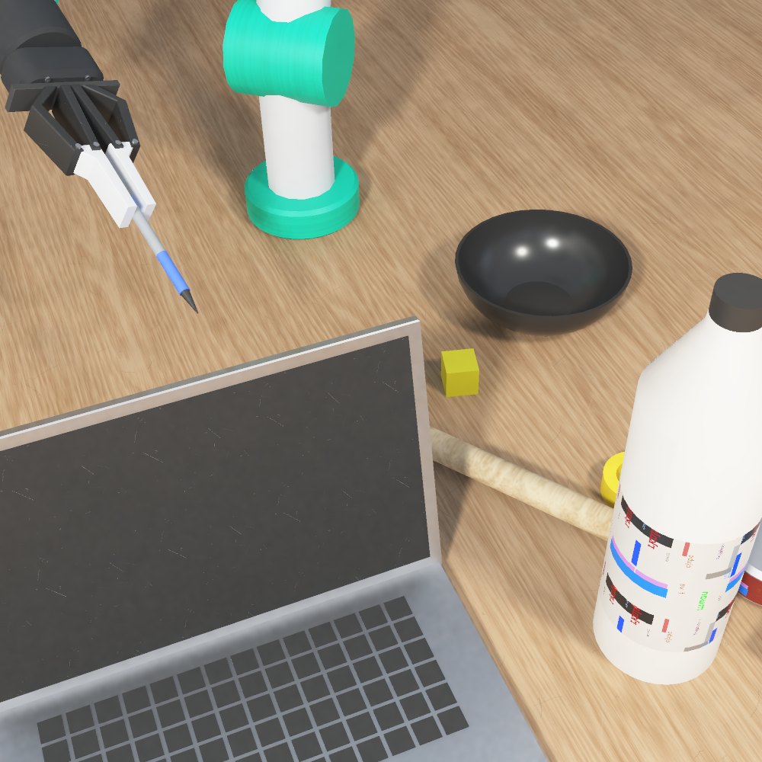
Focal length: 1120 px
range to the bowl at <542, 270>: 108.5 cm.
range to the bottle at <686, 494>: 63.5 cm.
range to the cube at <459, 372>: 95.5 cm.
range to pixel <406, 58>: 140.9 cm.
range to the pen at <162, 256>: 81.9 cm.
